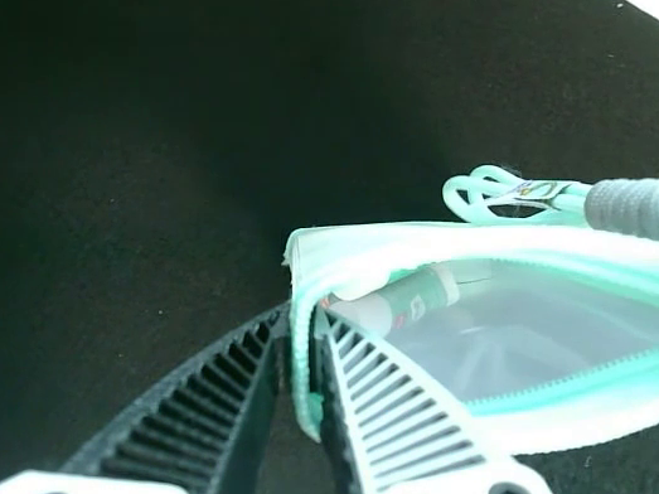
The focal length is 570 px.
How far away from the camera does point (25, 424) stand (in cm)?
27.6

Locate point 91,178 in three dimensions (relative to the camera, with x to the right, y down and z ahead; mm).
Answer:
(-118, -34, 288)

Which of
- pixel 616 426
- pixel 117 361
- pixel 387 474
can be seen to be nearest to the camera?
pixel 387 474

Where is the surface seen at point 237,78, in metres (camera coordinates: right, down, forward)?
(-0.047, -0.087, 0.296)

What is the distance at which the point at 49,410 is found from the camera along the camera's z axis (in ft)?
0.908

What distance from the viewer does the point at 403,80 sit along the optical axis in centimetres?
30.0

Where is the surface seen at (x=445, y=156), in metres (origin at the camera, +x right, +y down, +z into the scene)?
(0.061, -0.048, 0.298)

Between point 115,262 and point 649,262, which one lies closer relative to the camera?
point 649,262

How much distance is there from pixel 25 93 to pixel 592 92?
0.969 feet

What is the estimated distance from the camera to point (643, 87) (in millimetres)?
308

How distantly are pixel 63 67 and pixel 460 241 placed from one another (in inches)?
9.56

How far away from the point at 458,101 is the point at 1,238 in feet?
0.786

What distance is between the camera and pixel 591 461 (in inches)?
11.26

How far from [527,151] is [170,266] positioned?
0.639ft

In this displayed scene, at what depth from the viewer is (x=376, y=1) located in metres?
0.304

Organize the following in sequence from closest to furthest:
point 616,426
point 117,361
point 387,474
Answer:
point 387,474 → point 616,426 → point 117,361

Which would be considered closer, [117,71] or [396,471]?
[396,471]

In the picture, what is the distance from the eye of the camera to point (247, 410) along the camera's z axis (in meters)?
0.107

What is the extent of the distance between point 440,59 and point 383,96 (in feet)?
0.122

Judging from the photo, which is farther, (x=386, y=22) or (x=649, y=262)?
(x=386, y=22)

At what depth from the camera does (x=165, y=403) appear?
0.103m

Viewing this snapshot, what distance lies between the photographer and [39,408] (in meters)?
0.277

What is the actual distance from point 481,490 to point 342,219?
21.9cm
